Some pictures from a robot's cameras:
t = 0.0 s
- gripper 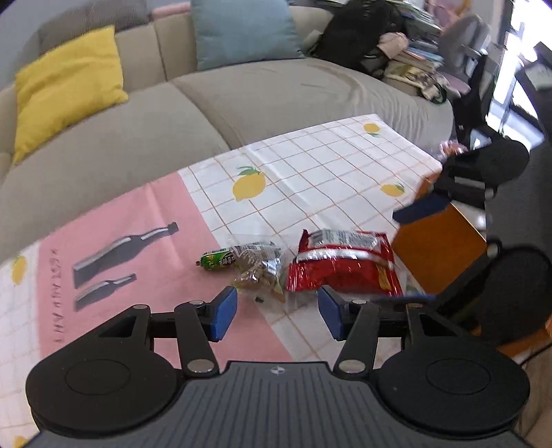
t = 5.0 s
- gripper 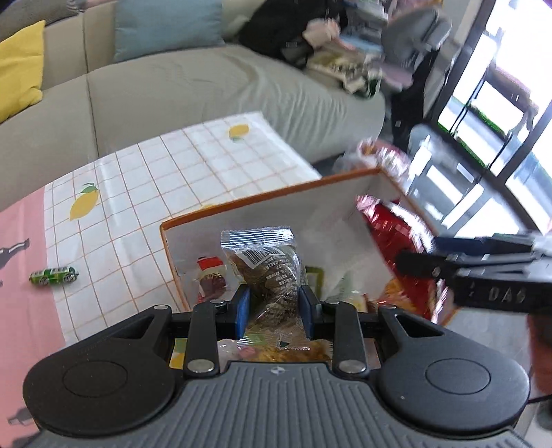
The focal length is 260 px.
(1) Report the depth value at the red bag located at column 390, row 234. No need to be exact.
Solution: The picture puts the red bag located at column 390, row 234 at a depth of 18 centimetres.
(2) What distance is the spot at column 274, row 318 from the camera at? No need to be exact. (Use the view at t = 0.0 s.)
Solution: The distance between the lens and the spot at column 274, row 318 is 25 centimetres.
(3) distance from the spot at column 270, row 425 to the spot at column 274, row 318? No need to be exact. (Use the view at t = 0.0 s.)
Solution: A straight line from the spot at column 270, row 425 to the spot at column 274, row 318 would be 22 centimetres long.
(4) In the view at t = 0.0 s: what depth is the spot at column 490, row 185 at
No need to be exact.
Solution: The range from the camera to the spot at column 490, row 185 is 12 centimetres.
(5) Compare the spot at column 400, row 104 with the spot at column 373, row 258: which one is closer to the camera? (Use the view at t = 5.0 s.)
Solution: Weighing the spot at column 400, row 104 against the spot at column 373, row 258 for camera distance, the nearer is the spot at column 373, row 258.
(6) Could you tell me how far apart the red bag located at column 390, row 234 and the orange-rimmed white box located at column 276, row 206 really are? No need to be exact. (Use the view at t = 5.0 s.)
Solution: As the crow flies, the red bag located at column 390, row 234 to the orange-rimmed white box located at column 276, row 206 is 14 centimetres.
